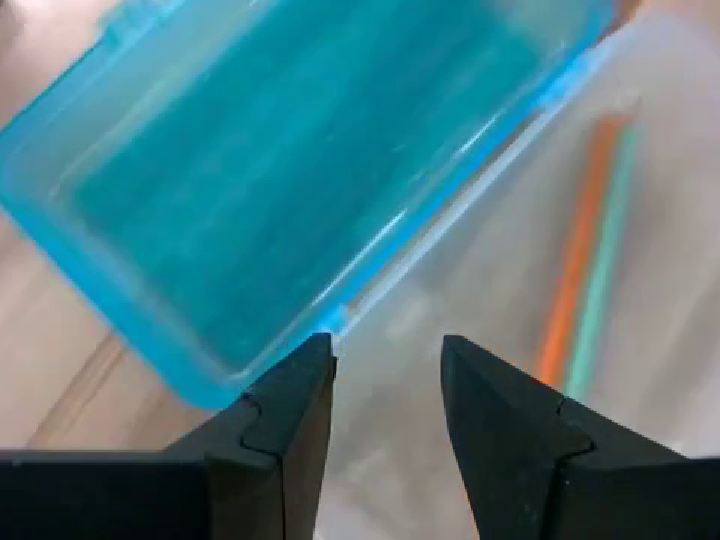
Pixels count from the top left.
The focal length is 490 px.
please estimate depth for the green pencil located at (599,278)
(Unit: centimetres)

20.7 centimetres.

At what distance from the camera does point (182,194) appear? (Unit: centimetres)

20.8 centimetres.

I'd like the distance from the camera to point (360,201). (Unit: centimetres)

20.8 centimetres.

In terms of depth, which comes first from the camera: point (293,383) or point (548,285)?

Point (293,383).

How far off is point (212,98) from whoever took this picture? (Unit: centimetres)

21.4 centimetres.

